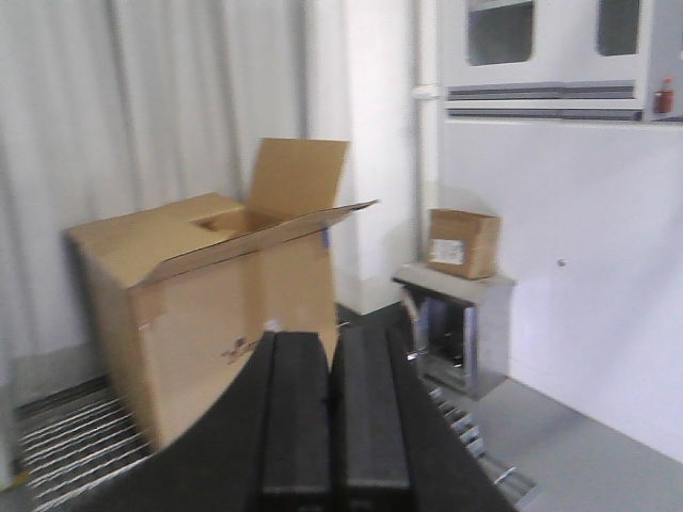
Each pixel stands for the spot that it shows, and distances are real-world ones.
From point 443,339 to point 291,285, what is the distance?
0.693 metres

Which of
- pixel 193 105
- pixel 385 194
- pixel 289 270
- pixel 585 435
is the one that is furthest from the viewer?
pixel 385 194

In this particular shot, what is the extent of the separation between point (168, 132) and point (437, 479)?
65.89 inches

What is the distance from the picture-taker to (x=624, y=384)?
1.429 meters

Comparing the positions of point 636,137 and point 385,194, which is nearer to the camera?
point 636,137

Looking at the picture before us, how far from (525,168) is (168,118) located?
1077 mm

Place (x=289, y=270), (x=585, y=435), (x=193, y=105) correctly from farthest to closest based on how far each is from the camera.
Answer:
(x=193, y=105) → (x=585, y=435) → (x=289, y=270)

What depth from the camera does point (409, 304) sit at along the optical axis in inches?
63.84

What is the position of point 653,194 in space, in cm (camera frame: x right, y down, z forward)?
(76.5, -8.7, 125.0)

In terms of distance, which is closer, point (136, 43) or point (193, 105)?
point (136, 43)

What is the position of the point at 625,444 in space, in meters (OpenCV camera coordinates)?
(0.796, 0.572, 1.421)

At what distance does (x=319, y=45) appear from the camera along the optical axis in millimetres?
1763

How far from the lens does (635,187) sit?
1283mm

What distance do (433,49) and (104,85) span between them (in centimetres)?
102.3

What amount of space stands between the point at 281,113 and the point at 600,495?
4.553ft

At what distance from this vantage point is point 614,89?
1.268m

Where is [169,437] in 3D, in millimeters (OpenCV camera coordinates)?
(-330, 426, 1092)

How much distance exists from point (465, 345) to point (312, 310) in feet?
1.895

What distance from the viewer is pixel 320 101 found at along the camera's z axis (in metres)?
1.815

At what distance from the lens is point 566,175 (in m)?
1.429

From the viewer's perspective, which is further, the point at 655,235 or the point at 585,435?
the point at 585,435

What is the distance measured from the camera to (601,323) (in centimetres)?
144.6

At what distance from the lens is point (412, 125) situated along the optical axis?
193.8 centimetres
